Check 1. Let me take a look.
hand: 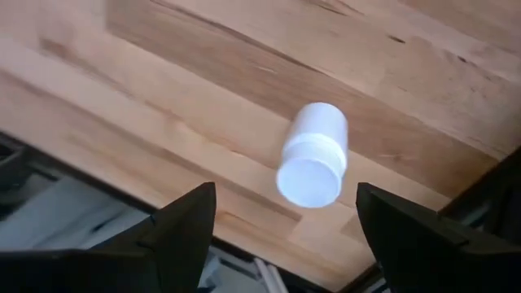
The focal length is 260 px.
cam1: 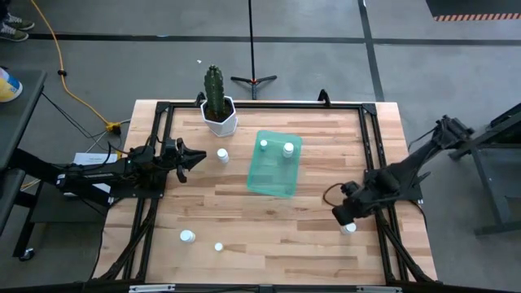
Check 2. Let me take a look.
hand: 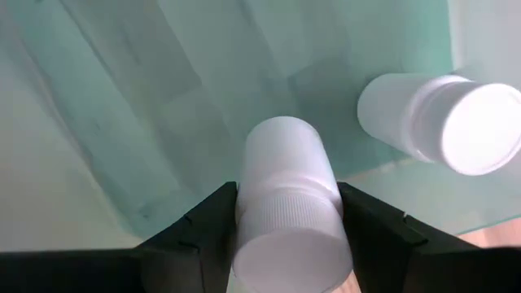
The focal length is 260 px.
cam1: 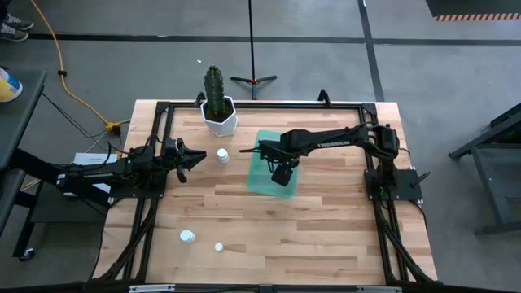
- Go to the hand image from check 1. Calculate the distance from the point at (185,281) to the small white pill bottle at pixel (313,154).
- Measured in 3D, the distance from the point at (185,281) to the small white pill bottle at pixel (313,154) is 3.4 inches.
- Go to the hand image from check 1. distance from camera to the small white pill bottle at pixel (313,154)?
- The distance between the lens and the small white pill bottle at pixel (313,154) is 5.4 inches.
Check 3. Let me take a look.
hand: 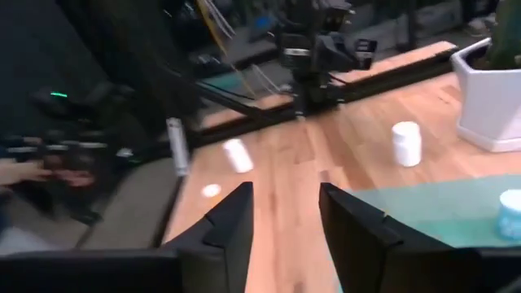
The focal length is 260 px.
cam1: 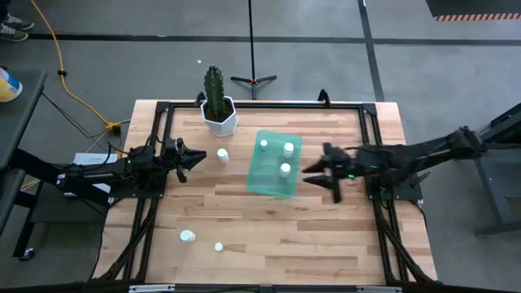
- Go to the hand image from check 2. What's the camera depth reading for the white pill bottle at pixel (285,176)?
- The camera is separated from the white pill bottle at pixel (285,176) by 3.2 inches.
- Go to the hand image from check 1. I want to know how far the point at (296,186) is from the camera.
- The range from the camera to the point at (296,186) is 5.6 inches.
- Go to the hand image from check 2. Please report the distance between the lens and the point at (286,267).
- The photo places the point at (286,267) at a depth of 2.9 inches.
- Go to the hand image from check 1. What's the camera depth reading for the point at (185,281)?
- The point at (185,281) appears at a camera distance of 3.0 inches.
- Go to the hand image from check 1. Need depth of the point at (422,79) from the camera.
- The point at (422,79) is at a depth of 6.3 inches.
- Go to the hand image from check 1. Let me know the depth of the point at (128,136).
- The point at (128,136) lies at roughly 10.7 inches from the camera.
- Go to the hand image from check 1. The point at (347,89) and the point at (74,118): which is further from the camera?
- Of the point at (347,89) and the point at (74,118), the one sitting further away is the point at (74,118).
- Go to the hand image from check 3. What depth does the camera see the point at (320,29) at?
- Relative to the camera, the point at (320,29) sits at a depth of 18.3 inches.
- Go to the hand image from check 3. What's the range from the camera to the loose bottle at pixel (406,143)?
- The loose bottle at pixel (406,143) is at a depth of 16.8 inches.
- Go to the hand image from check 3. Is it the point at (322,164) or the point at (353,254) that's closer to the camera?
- Of the two, the point at (322,164) and the point at (353,254), the one nearest the camera is the point at (353,254).
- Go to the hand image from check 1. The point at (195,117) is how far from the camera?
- The range from the camera to the point at (195,117) is 9.1 inches.
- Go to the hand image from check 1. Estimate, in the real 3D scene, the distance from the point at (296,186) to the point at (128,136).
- The 3D distance between the point at (296,186) and the point at (128,136) comes to 8.1 inches.
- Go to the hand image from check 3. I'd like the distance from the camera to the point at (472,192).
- Along the camera's viewing axis, the point at (472,192) is 14.9 inches out.
